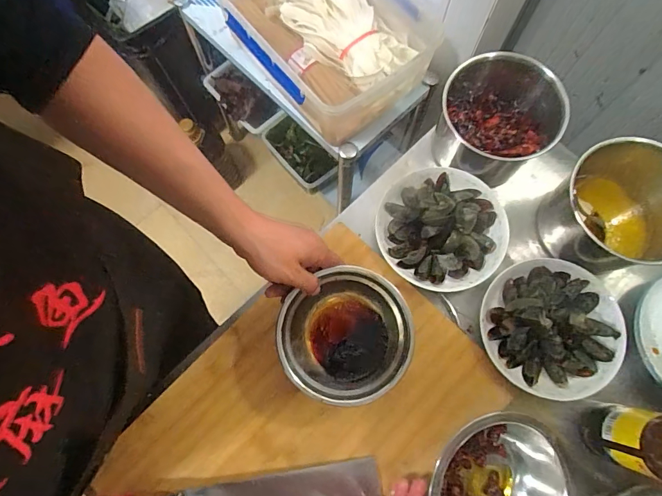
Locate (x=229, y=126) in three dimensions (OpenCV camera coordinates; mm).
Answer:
(-368, -439, 1457)

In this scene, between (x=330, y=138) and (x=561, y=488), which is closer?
(x=561, y=488)

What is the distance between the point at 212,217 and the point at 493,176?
1.333ft

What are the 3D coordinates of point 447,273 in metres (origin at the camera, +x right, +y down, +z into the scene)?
(0.155, 0.035, 0.540)

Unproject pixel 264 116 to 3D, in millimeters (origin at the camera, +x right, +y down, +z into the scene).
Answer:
(-180, -353, 1084)

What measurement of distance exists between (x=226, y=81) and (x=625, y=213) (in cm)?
98.1

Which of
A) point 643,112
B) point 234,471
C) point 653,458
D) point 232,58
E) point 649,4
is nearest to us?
point 653,458

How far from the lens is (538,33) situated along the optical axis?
70.0cm

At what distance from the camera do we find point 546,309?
0.509 metres

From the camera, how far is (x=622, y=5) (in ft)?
1.912

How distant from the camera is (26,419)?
23.3 cm

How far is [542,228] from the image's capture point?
0.582 metres

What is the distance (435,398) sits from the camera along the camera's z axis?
0.493 m

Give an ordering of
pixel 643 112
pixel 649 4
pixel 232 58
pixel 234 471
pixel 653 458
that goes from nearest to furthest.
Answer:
pixel 653 458 < pixel 234 471 < pixel 649 4 < pixel 643 112 < pixel 232 58

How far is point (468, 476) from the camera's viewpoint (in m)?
0.475

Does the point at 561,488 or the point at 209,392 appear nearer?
the point at 561,488

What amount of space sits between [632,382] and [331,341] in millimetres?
386

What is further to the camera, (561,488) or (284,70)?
(284,70)

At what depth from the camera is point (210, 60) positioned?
113.7cm

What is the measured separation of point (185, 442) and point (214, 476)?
54mm

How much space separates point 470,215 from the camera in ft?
1.784

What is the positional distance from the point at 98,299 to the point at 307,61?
687 millimetres

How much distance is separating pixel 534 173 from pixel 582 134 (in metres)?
0.238
